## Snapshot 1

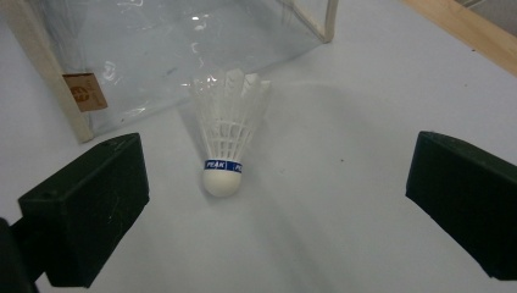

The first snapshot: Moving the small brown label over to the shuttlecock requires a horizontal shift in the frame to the right.
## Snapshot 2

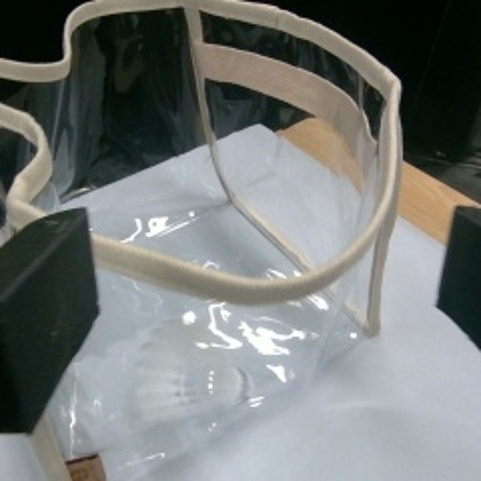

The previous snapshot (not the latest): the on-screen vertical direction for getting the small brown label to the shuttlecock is down
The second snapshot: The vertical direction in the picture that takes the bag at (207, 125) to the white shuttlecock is down.
